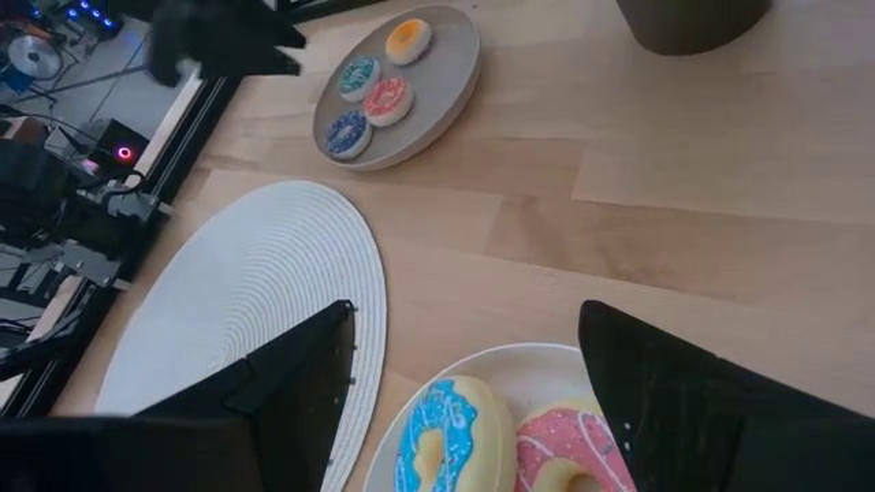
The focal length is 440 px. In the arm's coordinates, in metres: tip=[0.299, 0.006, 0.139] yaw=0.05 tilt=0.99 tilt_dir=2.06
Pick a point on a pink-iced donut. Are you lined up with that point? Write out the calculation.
Pink-iced donut: at (566, 446)
Where the gripper would land if lowered straight down: (623, 405)
Offset right in the picture ≈ -0.021 m
Offset up in the picture ≈ -0.020 m
Picture right, in the arm's axes = (cos(yaw), sin(yaw)) = (cos(0.05), sin(0.05)) = (0.999, 0.050)
Picture up, in the arm's axes = (-sin(yaw), cos(yaw)) = (-0.050, 0.999)
Move = offset right × picture right + offset up × picture up = -0.021 × (0.999, 0.050) + (-0.020) × (-0.050, 0.999) = (-0.020, -0.021) m
Goal = tip + move = (0.299, 0.006) + (-0.020, -0.021) = (0.279, -0.015) m
Length of the move = √((-0.020)² + (-0.021)²) = 0.029 m
Lined up (within 0.02 m)? 0.029 ≥ 0.02, so no
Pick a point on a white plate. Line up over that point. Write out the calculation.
White plate: at (533, 371)
Where the gripper would land if lowered straight down: (623, 405)
Offset right in the picture ≈ -0.039 m
Offset up in the picture ≈ 0.019 m
Picture right, in the arm's axes = (cos(yaw), sin(yaw)) = (cos(0.05), sin(0.05)) = (0.999, 0.050)
Picture up, in the arm's axes = (-sin(yaw), cos(yaw)) = (-0.050, 0.999)
Move = offset right × picture right + offset up × picture up = -0.039 × (0.999, 0.050) + 0.019 × (-0.050, 0.999) = (-0.040, 0.017) m
Goal = tip + move = (0.299, 0.006) + (-0.040, 0.017) = (0.259, 0.023) m
Length of the move = √((-0.040)² + 0.017²) = 0.043 m
Lined up before the move (within 0.02 m)? 0.043 ≥ 0.02, so no
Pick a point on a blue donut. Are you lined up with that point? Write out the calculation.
Blue donut: at (345, 131)
Where the gripper would land if lowered straight down: (623, 405)
Offset right in the picture ≈ -0.199 m
Offset up in the picture ≈ 0.261 m
Picture right, in the arm's axes = (cos(yaw), sin(yaw)) = (cos(0.05), sin(0.05)) = (0.999, 0.050)
Picture up, in the arm's axes = (-sin(yaw), cos(yaw)) = (-0.050, 0.999)
Move = offset right × picture right + offset up × picture up = -0.199 × (0.999, 0.050) + 0.261 × (-0.050, 0.999) = (-0.212, 0.251) m
Goal = tip + move = (0.299, 0.006) + (-0.212, 0.251) = (0.087, 0.257) m
Length of the move = √((-0.212)² + 0.251²) = 0.329 m
Lined up (within 0.02 m)? 0.329 ≥ 0.02, so no
